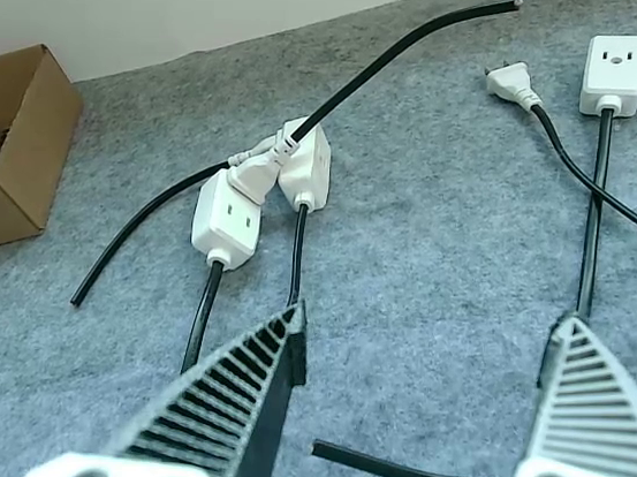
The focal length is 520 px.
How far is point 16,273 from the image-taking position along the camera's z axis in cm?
29.8

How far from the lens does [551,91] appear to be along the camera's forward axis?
11.89 inches

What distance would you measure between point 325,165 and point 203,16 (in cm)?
20.4

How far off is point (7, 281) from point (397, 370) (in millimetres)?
226

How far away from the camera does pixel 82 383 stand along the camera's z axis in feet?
0.785

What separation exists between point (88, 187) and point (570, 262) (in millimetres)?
285

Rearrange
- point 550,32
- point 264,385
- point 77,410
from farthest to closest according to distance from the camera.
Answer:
point 550,32
point 77,410
point 264,385

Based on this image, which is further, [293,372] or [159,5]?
[159,5]

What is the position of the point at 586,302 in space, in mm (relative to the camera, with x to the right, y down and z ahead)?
(108, 26, 209)

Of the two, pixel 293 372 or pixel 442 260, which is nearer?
pixel 293 372

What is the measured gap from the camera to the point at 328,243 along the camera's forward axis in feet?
0.861

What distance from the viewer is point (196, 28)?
1.358 feet

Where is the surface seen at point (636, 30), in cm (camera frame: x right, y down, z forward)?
(19.7, -12.9, 32.2)

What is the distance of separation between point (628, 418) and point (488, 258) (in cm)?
15.3

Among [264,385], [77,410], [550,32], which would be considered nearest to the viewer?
[264,385]

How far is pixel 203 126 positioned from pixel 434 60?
162mm

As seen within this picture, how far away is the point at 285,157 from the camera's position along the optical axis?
0.265 meters

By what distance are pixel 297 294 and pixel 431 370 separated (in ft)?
0.233

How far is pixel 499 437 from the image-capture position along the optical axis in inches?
7.27

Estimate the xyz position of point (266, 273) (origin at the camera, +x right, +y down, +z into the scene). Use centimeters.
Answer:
(-2.6, 1.7, 25.8)

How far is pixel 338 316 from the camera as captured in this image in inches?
9.17

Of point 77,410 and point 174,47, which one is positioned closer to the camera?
point 77,410

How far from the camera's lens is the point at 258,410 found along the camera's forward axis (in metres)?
0.096
